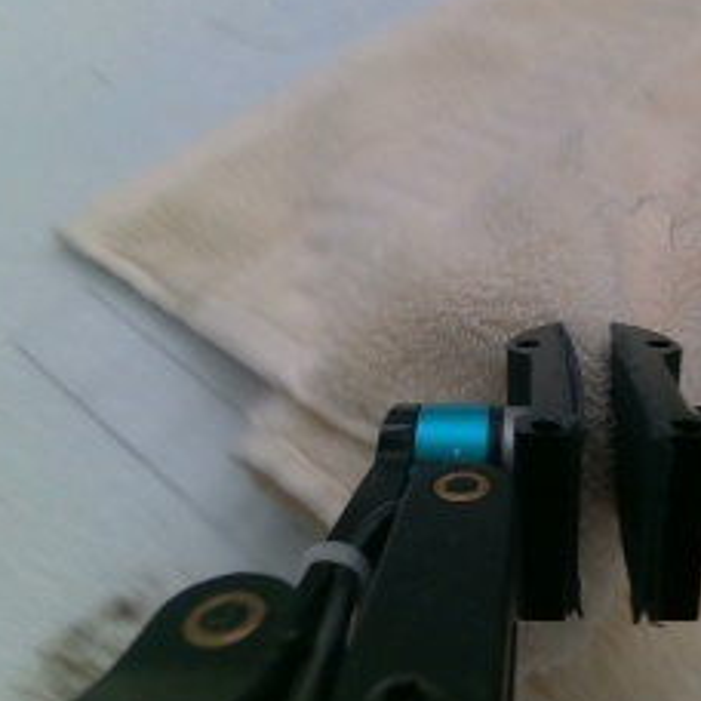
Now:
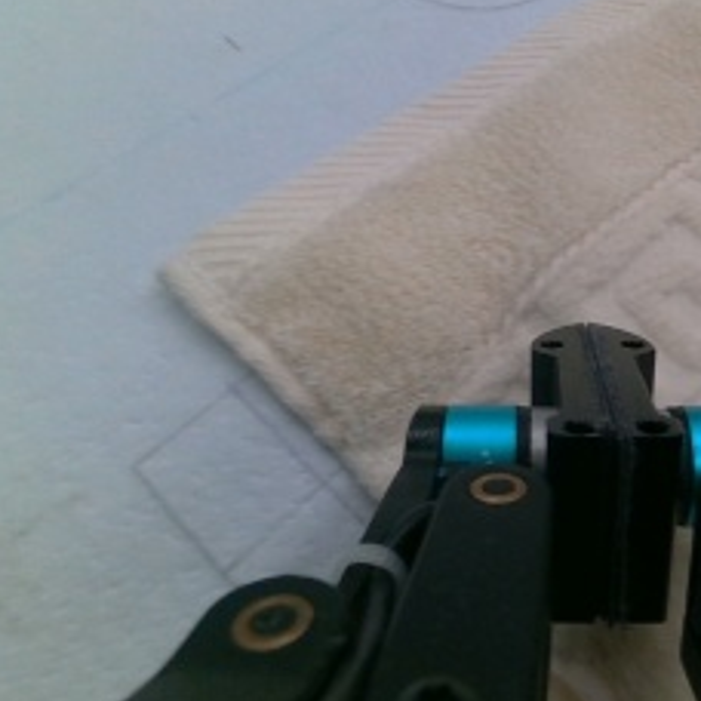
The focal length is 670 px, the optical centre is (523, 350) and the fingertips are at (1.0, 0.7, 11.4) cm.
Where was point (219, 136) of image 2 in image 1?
[91, 139]
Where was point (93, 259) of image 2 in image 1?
out of view
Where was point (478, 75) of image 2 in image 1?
[289, 87]
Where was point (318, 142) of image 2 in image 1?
[168, 139]
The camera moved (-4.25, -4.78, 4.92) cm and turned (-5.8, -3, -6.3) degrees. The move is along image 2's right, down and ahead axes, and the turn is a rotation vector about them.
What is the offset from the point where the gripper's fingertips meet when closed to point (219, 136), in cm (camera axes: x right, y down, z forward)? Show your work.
Match in image 1: (91, 139)
Lens distortion: small
Corrected for the turn = (91, 139) rotated by (5.8, 3, 6.3) degrees = (152, 24)
Parallax in y = 24 − 136 = -112 px
Pixels from centre = 24 − 350 = -326 px
Depth = (focal length × move down − pixels from centre × move ahead) ÷ parallax = (670 × (-4.78) − (-326) × 4.92) ÷ (-112) = (-3202.6 − (-1603.92)) ÷ (-112) = -1598.68 ÷ (-112) = 14.3 cm
Right of the camera = (x − centre x) × depth ÷ focal length = (219 − 523) × 14.3 ÷ 670 = -6.5 cm
Down from the camera = (y − centre y) × depth ÷ focal length = (136 − 350) × 14.3 ÷ 670 = -4.6 cm
Offset = (right, down, depth) − fingertips = (-6.5, -4.6, 14.3) − (1.0, 0.7, 11.4) = (-7.5, -5.3, 2.9) cm
Between the fingers? no
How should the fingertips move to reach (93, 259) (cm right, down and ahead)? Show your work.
Match in image 1: out of view, so can't triangulate
Estimated depth ≈ 12.4 cm
Right of the camera = (x − centre x) × depth ÷ focal length = (93 − 523) × 12.4 ÷ 670 = -8.0 cm
Down from the camera = (y − centre y) × depth ÷ focal length = (259 − 350) × 12.4 ÷ 670 = -1.7 cm
Offset = (right, down, depth) − fingertips = (-8.0, -1.7, 12.4) − (1.0, 0.7, 11.4) = (-9.0, -2.4, 1.0) cm
Between the fingers? no
